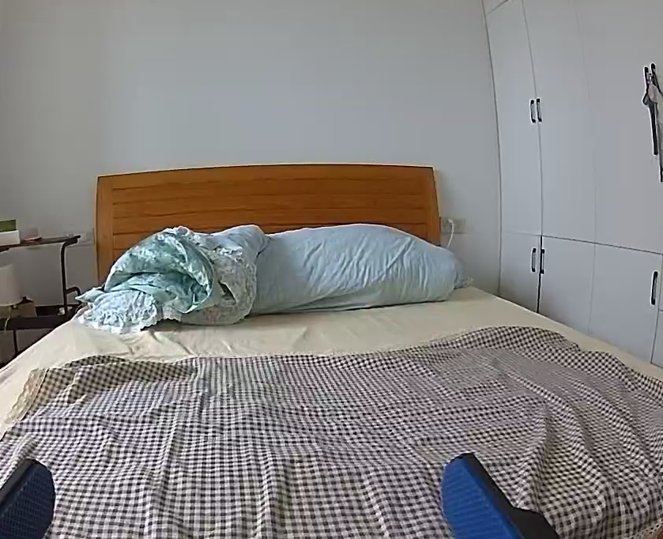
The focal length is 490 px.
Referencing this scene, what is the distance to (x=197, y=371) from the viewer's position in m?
1.09

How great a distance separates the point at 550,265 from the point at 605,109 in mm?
832

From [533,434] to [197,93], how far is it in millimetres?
2208

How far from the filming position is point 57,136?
2179mm

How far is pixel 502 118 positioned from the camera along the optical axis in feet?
8.53

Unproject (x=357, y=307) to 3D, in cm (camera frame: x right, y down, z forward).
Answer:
(9.7, 13.7, 179.8)

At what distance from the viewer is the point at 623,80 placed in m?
1.61

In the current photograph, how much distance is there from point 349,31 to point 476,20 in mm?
828

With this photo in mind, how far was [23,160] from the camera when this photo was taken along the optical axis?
2.14 metres

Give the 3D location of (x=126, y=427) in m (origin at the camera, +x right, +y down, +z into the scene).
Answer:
(-0.341, 0.264, 0.737)

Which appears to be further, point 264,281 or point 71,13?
point 71,13

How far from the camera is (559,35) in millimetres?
1950

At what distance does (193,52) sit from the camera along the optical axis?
2.30 metres

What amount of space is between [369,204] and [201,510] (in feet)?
6.83

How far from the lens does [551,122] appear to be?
2152 mm

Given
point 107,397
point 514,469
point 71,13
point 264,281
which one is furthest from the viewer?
point 71,13

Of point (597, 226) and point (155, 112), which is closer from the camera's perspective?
point (597, 226)
